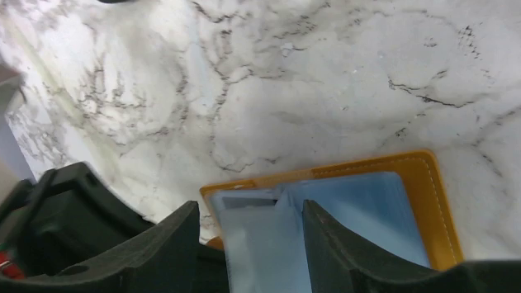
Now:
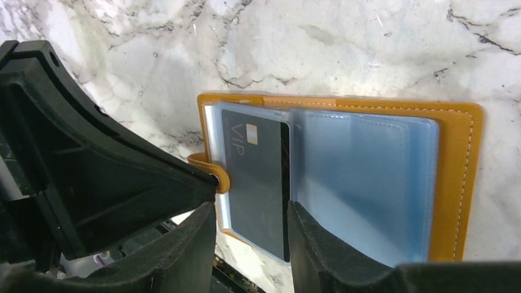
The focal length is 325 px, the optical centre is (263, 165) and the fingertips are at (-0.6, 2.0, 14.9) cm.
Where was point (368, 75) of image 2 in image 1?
[341, 144]
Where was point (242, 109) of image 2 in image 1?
[238, 194]
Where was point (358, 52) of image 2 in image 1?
[326, 127]
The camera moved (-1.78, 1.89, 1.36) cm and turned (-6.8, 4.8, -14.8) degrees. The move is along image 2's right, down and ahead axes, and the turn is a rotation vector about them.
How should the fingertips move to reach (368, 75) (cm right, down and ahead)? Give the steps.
In image 1: (341, 144)
Lens distortion: small
Corrected for the turn = (341, 144) rotated by (6.8, -4.8, 14.8) degrees = (321, 123)
Parallax in y = 123 - 75 = 48 px
Pixels from centre = 123 - 165 = -42 px
Depth = (focal length * move down - pixels from centre * move ahead) / parallax = (325 * 1.89 - (-42) * 1.36) / 48 = (614.25 - (-57.12)) / 48 = 671.37 / 48 = 14.0 cm
Right of the camera = (x - centre x) * depth / focal length = (368 - 263) * 14.0 / 325 = 4.5 cm
Down from the camera = (y - centre y) * depth / focal length = (75 - 165) * 14.0 / 325 = -3.9 cm
Offset = (right, down, depth) - fingertips = (4.5, -3.9, 14.0) - (-0.6, 2.0, 14.9) = (5.1, -5.9, -0.9) cm
Between the fingers? no
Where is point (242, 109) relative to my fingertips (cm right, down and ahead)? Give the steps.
In image 1: (238, 194)
Lens distortion: small
Corrected for the turn = (238, 194) rotated by (6.8, -4.8, 14.8) degrees = (209, 145)
Parallax in y = 145 - 109 = 36 px
Pixels from centre = 145 - 165 = -20 px
Depth = (focal length * move down - pixels from centre * move ahead) / parallax = (325 * 1.89 - (-20) * 1.36) / 36 = (614.25 - (-27.2)) / 36 = 641.45 / 36 = 17.8 cm
Right of the camera = (x - centre x) * depth / focal length = (242 - 263) * 17.8 / 325 = -1.2 cm
Down from the camera = (y - centre y) * depth / focal length = (109 - 165) * 17.8 / 325 = -3.1 cm
Offset = (right, down, depth) - fingertips = (-1.2, -3.1, 17.8) - (-0.6, 2.0, 14.9) = (-0.6, -5.1, 2.9) cm
Between the fingers? no
